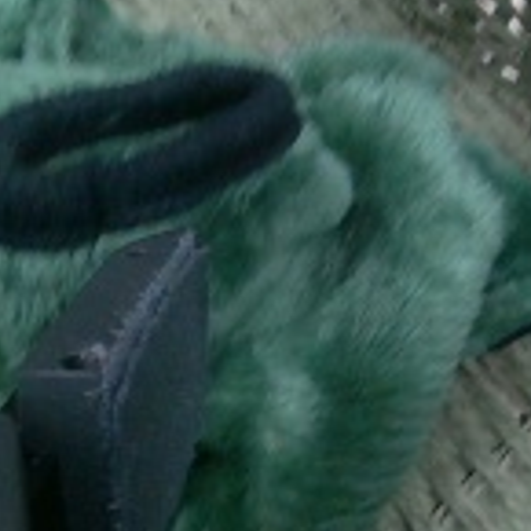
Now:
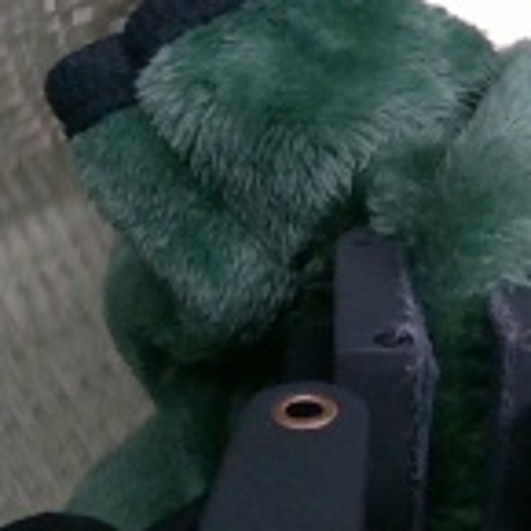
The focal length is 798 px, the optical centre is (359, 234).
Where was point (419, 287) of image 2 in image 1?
on the gripper
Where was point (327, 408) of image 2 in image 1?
on the gripper
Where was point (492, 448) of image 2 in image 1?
on the gripper
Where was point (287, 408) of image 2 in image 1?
on the gripper
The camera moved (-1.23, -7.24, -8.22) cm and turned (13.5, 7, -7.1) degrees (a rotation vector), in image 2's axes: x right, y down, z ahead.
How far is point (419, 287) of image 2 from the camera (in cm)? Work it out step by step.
Same point in image 1: it moves with the camera, so can't triangulate
Depth ≈ 9.6 cm
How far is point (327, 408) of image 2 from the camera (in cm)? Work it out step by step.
Same point in image 1: it moves with the camera, so can't triangulate
Depth ≈ 7.3 cm
